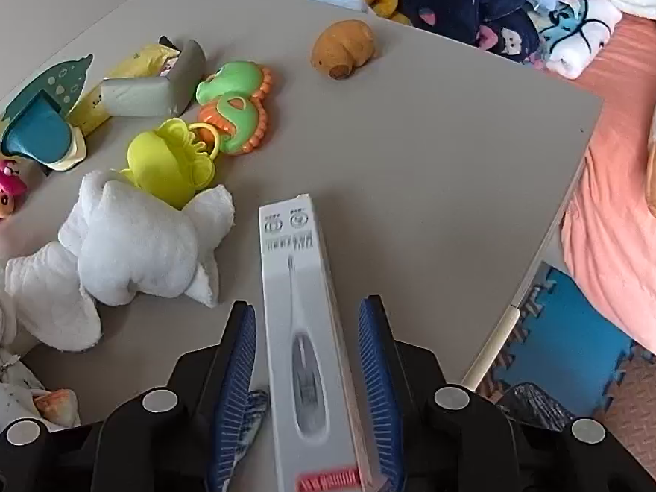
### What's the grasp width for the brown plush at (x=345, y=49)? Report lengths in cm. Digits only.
4.7

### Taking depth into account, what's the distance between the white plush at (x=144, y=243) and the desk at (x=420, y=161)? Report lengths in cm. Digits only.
15.4

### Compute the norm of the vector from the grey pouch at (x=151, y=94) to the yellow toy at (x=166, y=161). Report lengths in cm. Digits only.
7.4

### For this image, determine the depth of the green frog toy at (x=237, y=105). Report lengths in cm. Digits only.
27.6

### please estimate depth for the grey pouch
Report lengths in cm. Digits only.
29.7

